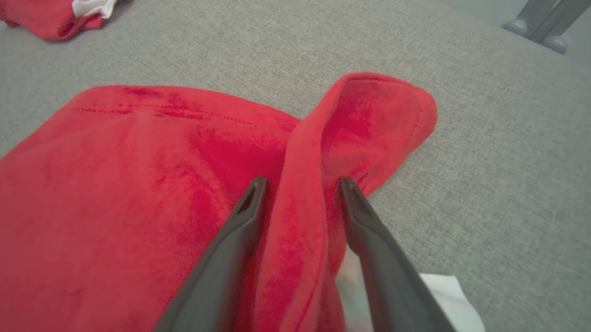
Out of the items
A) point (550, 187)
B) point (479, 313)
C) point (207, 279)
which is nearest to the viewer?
point (207, 279)

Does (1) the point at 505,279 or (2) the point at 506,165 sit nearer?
(1) the point at 505,279

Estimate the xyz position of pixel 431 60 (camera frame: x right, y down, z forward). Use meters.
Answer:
(0.097, -0.076, 0.164)

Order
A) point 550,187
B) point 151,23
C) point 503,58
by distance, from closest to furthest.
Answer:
point 550,187 < point 503,58 < point 151,23

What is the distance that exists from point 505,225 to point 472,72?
10.7cm

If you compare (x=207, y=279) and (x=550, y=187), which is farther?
(x=550, y=187)

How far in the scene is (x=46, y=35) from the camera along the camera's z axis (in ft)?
0.664

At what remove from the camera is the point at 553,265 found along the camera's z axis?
103mm

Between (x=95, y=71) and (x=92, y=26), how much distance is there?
65mm

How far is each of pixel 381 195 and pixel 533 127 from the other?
0.356ft

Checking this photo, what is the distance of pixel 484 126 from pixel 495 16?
0.421 m

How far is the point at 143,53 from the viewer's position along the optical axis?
18.5 cm

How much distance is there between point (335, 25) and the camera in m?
0.186

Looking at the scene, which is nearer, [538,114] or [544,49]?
[538,114]

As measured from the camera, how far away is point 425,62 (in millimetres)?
163

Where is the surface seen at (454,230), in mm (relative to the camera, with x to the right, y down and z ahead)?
(78, 31, 113)

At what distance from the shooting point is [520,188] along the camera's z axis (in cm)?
12.0

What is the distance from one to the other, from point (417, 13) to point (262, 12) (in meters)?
0.133

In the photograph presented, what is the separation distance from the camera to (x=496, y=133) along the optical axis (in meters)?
0.135

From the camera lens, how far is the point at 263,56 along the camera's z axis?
0.567ft

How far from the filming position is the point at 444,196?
0.120 metres

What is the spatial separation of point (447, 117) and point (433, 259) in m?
0.085

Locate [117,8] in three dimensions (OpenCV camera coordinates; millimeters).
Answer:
(-177, -156, 220)
